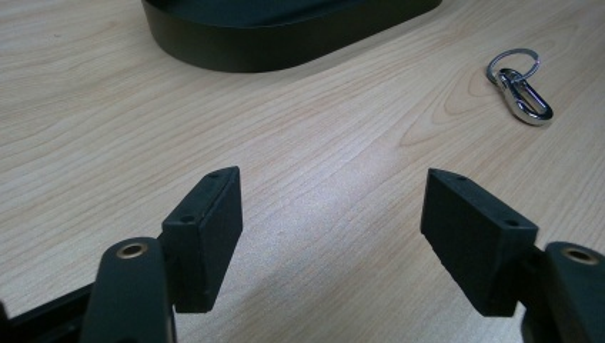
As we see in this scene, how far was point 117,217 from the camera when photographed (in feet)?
0.44

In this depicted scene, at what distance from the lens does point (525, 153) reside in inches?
6.78

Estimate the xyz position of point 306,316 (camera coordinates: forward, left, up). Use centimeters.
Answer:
(11.4, -0.1, -5.3)

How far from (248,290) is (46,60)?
0.21 meters

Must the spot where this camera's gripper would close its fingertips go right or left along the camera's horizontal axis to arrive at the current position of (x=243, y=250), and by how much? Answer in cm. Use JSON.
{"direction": "left", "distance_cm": 3.4}

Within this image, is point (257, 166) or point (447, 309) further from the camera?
point (257, 166)

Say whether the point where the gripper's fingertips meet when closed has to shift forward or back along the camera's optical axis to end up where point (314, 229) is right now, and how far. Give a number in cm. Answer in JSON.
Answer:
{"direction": "forward", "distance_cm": 2.3}

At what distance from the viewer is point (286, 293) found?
119mm

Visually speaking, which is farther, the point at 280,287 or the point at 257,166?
the point at 257,166

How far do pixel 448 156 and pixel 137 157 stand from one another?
0.16m

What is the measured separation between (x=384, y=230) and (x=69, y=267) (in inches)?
5.10

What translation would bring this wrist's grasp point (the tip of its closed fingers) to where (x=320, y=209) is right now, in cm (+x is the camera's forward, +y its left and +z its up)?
(3.0, 0.1, -1.0)

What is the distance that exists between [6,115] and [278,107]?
15.1 cm

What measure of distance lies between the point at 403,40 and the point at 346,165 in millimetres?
142

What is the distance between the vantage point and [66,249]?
12.5 centimetres

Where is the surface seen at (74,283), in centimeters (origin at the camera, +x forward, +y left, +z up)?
(11.7, 8.7, -4.3)

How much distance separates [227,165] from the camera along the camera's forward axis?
157 mm

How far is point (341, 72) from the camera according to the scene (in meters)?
0.21

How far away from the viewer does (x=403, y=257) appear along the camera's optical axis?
0.13 meters

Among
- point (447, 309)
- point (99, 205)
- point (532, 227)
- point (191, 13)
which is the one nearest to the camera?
point (532, 227)

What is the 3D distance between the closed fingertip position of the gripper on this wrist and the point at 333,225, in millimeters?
30

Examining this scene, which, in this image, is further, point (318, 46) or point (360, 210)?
point (318, 46)

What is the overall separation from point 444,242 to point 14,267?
6.14 inches

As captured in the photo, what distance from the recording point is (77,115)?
173 millimetres

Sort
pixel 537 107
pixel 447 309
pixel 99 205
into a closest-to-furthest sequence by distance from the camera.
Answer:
pixel 447 309, pixel 99 205, pixel 537 107

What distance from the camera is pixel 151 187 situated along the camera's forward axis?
0.15m

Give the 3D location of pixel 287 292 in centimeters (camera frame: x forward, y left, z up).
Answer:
(11.9, 0.6, -4.6)
